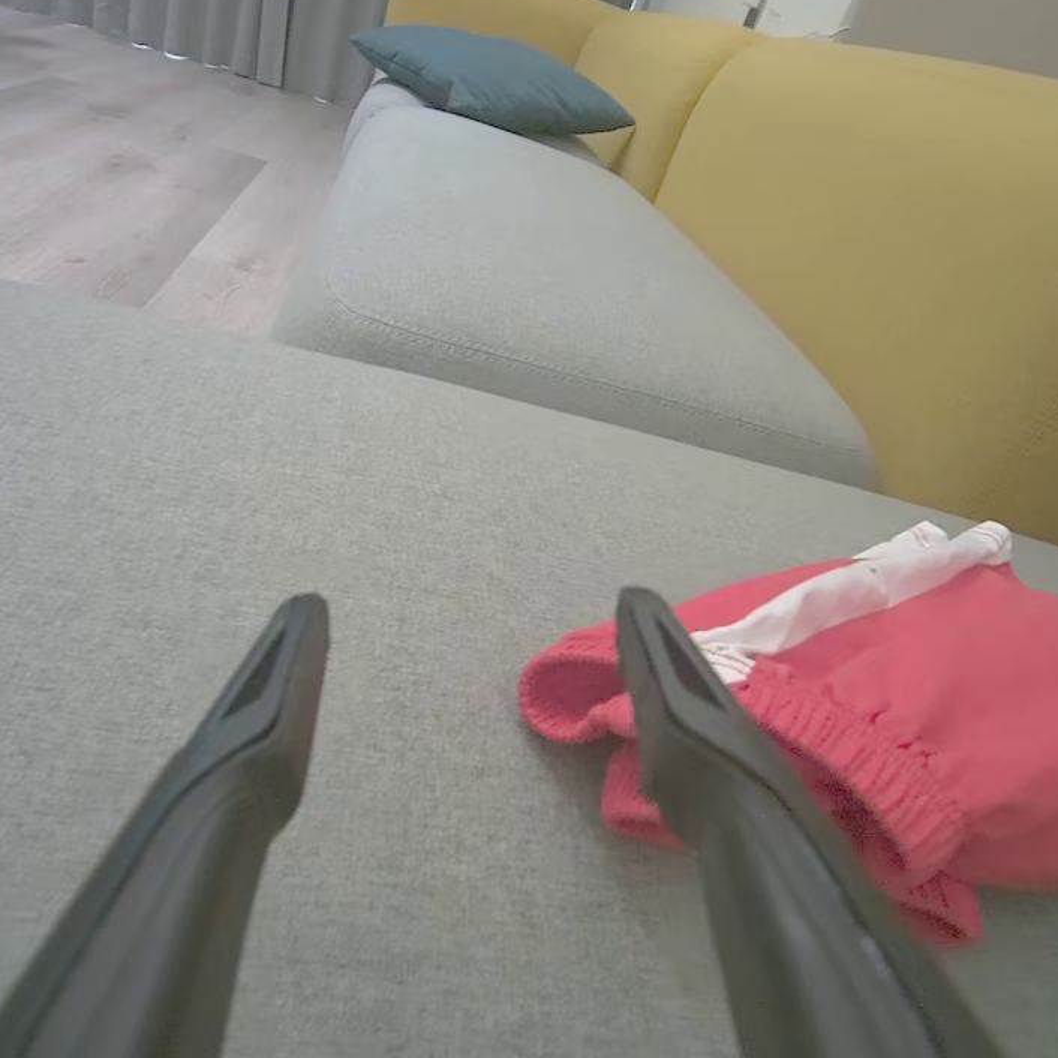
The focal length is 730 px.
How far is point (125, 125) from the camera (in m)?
2.008
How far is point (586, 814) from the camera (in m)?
0.204
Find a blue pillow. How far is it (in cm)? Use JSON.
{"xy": [490, 83], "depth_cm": 145.0}
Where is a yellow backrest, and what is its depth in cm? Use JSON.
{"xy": [1007, 279], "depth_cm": 63.6}
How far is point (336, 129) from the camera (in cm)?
276.4
